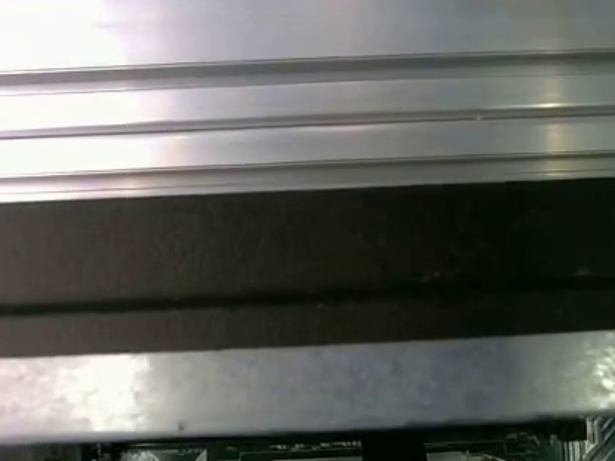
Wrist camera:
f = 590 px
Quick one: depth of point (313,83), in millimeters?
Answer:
226 millimeters.
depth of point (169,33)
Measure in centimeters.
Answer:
23.1 centimeters.
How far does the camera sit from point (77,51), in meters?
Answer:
0.233 meters.
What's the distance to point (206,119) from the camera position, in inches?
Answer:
9.0 inches.
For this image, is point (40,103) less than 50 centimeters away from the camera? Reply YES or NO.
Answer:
YES.
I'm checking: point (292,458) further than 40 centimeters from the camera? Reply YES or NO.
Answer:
NO.
